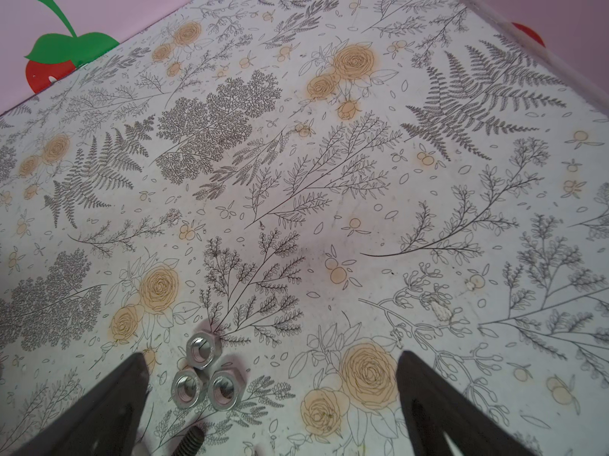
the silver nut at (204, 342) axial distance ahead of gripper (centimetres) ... 7.9
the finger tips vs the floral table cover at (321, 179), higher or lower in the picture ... lower
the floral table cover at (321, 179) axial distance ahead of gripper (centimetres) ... 16.2
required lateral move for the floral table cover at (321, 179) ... right
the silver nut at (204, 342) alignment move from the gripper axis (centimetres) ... left 5.5 / down 8.2
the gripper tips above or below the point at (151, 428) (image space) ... above
